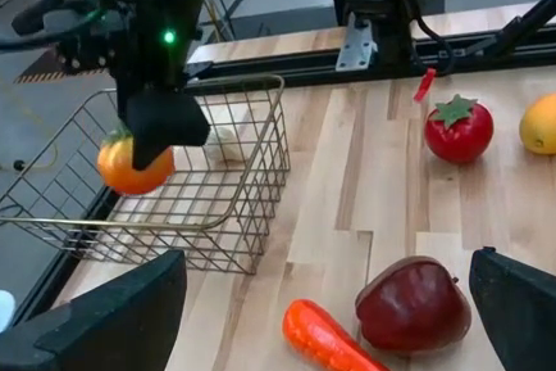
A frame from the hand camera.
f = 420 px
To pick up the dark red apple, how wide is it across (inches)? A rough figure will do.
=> Roughly 3 inches.
